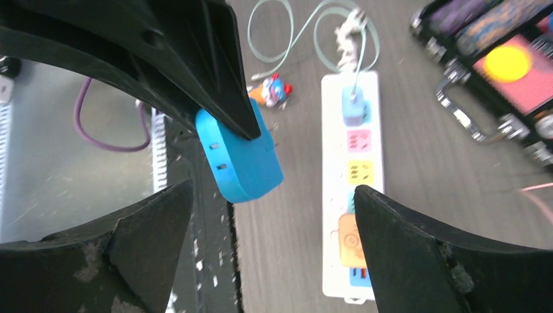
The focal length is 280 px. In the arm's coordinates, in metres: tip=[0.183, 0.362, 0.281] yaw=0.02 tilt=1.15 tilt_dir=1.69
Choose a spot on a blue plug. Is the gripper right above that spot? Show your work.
Blue plug: pixel (242, 160)
Spot straight below the gripper: (315, 216)
Gap right in the image ≈ -0.021 m
Gap up in the image ≈ 0.019 m
Image right, in the arm's axes = (cos(yaw), sin(yaw)) = (cos(0.02), sin(0.02)) = (1.000, 0.020)
Image up, in the arm's axes = (-sin(yaw), cos(yaw)) = (-0.020, 1.000)
Move = gap right * image right + gap up * image up = -0.021 * (1.000, 0.020) + 0.019 * (-0.020, 1.000) = (-0.021, 0.019) m
Target = tip + move = (0.183, 0.362) + (-0.021, 0.019) = (0.162, 0.381) m
Length of the move = sqrt((-0.021)^2 + 0.019^2) = 0.028 m
Lined up (within 0.02 m)? 0.028 >= 0.02, so no
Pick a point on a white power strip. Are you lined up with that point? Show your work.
White power strip: pixel (352, 143)
Spot straight below the gripper: (315, 216)
Gap right in the image ≈ 0.056 m
Gap up in the image ≈ 0.095 m
Image right, in the arm's axes = (cos(yaw), sin(yaw)) = (cos(0.02), sin(0.02)) = (1.000, 0.020)
Image up, in the arm's axes = (-sin(yaw), cos(yaw)) = (-0.020, 1.000)
Move = gap right * image right + gap up * image up = 0.056 * (1.000, 0.020) + 0.095 * (-0.020, 1.000) = (0.054, 0.096) m
Target = tip + move = (0.183, 0.362) + (0.054, 0.096) = (0.237, 0.458) m
Length of the move = sqrt(0.054^2 + 0.096^2) = 0.110 m
Lined up (within 0.02 m)? 0.110 >= 0.02, so no
